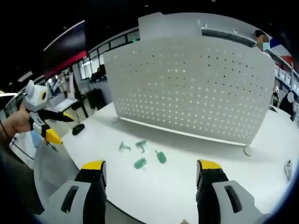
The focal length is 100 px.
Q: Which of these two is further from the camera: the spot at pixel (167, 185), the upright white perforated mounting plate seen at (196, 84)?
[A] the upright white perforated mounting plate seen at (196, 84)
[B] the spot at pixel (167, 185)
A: [A] the upright white perforated mounting plate seen at (196, 84)
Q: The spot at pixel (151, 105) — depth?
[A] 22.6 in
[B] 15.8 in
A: [B] 15.8 in
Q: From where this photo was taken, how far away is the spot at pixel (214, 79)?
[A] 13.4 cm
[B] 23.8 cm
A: [B] 23.8 cm
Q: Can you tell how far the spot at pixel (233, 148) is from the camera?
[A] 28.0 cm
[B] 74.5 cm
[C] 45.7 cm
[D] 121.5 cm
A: [A] 28.0 cm
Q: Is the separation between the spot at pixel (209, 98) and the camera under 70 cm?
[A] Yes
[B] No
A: [A] Yes
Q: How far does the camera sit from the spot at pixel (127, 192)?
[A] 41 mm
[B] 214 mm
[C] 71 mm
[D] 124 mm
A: [B] 214 mm
